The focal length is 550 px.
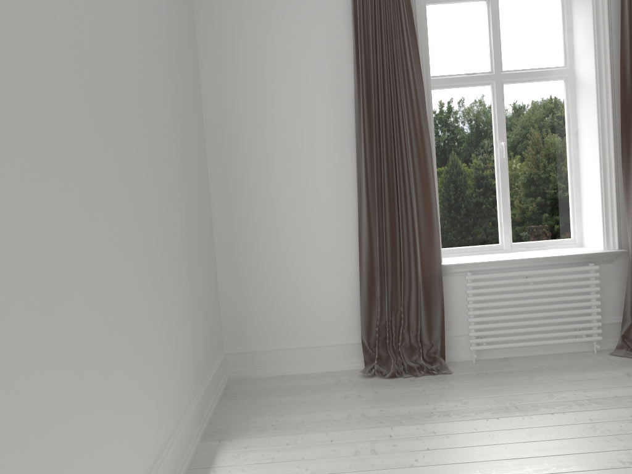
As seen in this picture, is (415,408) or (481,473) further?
(415,408)

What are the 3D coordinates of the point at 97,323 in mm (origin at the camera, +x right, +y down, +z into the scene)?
(-654, 258, 1640)

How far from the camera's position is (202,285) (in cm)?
320

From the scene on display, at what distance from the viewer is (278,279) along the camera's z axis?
3712mm

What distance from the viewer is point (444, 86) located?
13.1 feet

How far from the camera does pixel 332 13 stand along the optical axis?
3.62m

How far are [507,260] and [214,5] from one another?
8.42 feet

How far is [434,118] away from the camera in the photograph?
402cm

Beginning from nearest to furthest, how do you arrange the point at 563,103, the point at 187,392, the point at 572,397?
the point at 187,392, the point at 572,397, the point at 563,103

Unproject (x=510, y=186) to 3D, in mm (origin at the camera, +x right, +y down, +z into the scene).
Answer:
(1441, -377, 4051)

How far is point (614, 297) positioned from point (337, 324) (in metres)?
1.90

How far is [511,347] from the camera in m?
3.65

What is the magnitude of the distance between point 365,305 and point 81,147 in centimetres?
238

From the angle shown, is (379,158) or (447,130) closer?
(379,158)

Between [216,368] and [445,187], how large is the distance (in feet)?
6.80

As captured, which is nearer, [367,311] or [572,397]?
[572,397]

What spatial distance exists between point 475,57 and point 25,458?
3781mm

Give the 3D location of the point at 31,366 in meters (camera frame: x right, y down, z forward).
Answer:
(-0.65, 0.30, 1.25)

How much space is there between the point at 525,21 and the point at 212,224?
269 cm

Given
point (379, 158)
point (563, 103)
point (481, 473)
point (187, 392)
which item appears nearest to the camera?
point (481, 473)

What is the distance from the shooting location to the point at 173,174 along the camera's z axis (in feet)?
8.86

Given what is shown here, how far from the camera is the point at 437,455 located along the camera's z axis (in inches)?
94.6

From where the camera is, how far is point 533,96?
4.01 metres
